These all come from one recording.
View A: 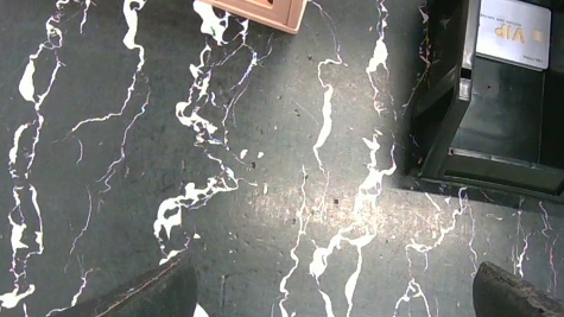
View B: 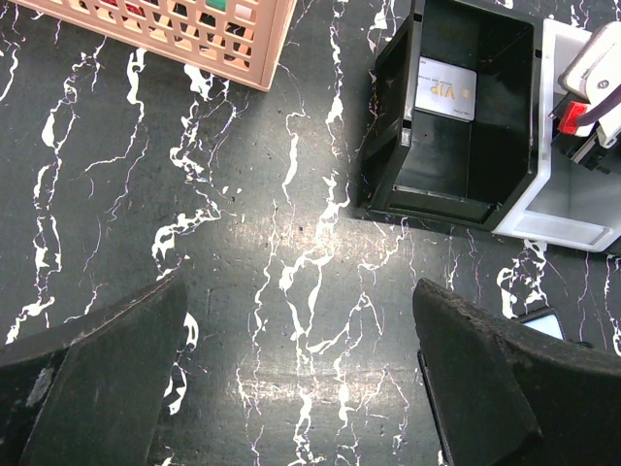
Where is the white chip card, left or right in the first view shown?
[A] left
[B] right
B
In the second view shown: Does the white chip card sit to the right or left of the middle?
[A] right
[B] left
A
